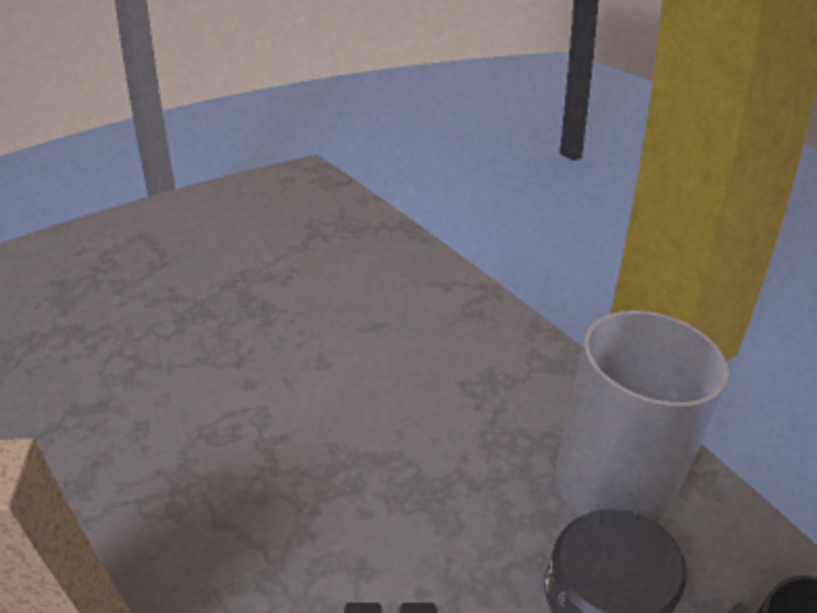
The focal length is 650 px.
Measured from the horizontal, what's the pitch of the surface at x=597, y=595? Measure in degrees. 1°
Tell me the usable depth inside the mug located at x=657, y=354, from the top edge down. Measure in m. 0.109 m
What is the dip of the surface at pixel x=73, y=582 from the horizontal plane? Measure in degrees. 90°
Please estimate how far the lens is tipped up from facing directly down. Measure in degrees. 56°
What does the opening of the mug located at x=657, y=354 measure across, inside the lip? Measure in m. 0.088 m
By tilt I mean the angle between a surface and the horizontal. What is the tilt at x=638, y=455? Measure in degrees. 90°
